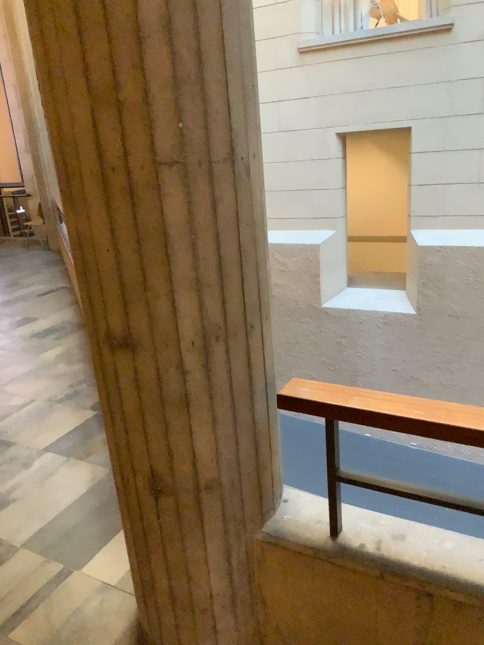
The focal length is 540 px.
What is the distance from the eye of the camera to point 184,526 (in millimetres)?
1516

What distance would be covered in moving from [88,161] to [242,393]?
0.70 metres

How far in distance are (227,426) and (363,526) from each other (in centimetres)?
52

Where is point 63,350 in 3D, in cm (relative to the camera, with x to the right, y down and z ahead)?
(-147, 29, 444)

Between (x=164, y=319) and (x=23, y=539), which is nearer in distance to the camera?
(x=164, y=319)

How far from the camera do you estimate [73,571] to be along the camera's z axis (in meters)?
2.11

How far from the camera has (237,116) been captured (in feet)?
4.10

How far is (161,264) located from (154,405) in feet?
1.25

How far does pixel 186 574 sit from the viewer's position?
1.58 m

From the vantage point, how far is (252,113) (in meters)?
1.28

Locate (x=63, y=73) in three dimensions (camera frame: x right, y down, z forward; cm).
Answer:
(-39, -54, 119)

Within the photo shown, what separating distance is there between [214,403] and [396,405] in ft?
1.51

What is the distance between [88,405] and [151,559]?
2032mm

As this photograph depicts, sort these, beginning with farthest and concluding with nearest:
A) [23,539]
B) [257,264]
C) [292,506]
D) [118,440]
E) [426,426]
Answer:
[23,539]
[292,506]
[118,440]
[257,264]
[426,426]

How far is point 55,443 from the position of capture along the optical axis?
3.07m

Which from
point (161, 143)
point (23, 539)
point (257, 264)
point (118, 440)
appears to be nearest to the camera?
point (161, 143)

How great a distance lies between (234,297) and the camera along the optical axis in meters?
1.36

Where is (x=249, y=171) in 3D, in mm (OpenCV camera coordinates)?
(21, -349, 1297)

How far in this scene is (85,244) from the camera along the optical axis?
1335mm

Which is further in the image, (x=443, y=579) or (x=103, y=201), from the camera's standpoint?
(x=443, y=579)

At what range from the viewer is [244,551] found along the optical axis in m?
1.59

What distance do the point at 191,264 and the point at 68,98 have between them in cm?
46

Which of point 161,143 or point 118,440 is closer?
point 161,143
